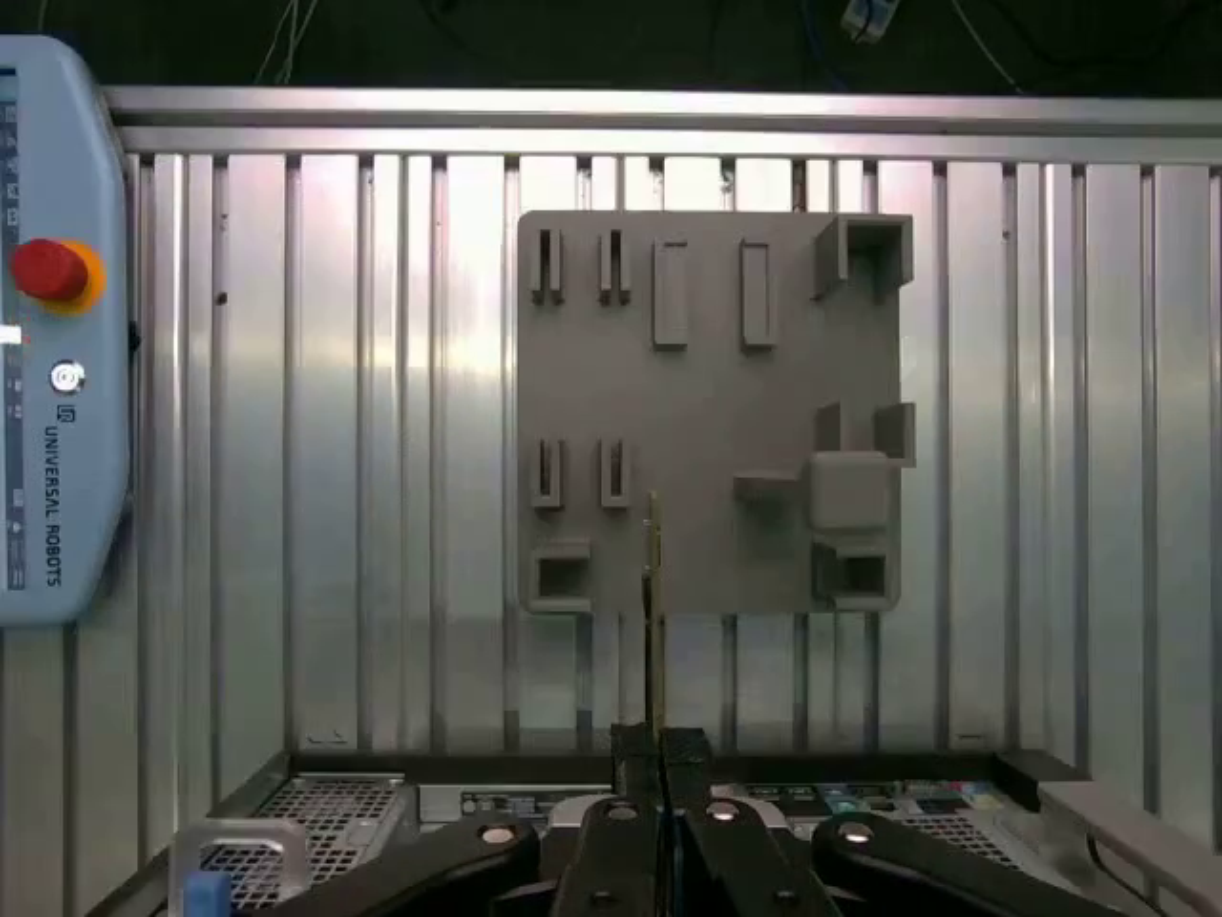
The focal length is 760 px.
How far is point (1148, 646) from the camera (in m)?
0.418
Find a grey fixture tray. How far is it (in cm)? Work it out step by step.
Location: (711, 354)
Edges: (716, 214), (716, 614)
Size in pixels = 614 − 214 = 400 px
Physical size ≈ 21.6 cm
Depth = focal length × physical size / size in pixels = 760 × 21.6 / 400 = 41.0 cm
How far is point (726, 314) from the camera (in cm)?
40.8
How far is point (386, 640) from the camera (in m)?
0.410
